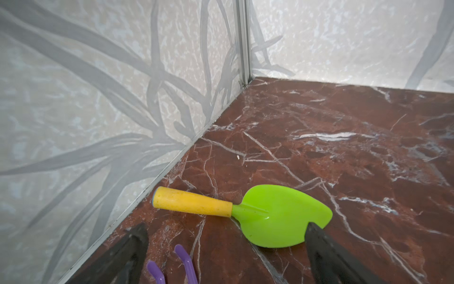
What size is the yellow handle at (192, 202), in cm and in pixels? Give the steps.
Real size ≈ 10.0 cm
Edges: (153, 196), (231, 209)
Apparent size = √((231 − 153)² + (209 − 196)²) = 79 px
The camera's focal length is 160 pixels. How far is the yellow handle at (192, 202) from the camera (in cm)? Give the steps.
Distance from the camera = focal length × real size / apparent size = 160 × 10.0 / 79 = 20.3 cm
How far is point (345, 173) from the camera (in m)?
0.222
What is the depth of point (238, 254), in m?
0.177
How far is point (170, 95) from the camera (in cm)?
32.4
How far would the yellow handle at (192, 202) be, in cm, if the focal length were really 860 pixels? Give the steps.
Distance from the camera = focal length × real size / apparent size = 860 × 10.0 / 79 = 108.9 cm
